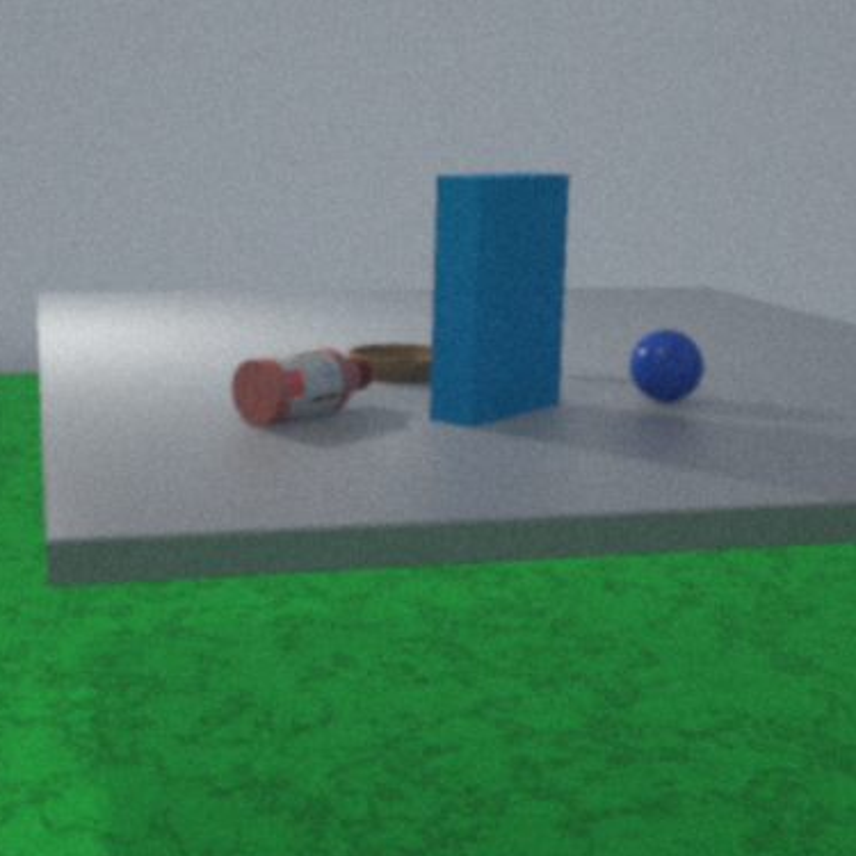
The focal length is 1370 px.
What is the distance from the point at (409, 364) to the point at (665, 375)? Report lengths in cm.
24.0cm
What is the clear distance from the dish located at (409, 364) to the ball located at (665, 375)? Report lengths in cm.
17.5cm
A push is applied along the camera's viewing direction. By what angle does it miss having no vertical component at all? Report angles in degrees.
13°
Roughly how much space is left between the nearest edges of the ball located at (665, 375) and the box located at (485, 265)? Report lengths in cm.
6.9cm
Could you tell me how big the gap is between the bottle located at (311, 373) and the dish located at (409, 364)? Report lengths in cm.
9.0cm
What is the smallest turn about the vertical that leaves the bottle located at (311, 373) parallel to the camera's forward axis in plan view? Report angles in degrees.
38°
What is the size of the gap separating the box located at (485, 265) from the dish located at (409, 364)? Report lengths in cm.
9.3cm
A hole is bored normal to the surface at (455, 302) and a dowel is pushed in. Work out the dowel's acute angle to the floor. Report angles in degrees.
0°
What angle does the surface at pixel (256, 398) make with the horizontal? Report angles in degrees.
90°
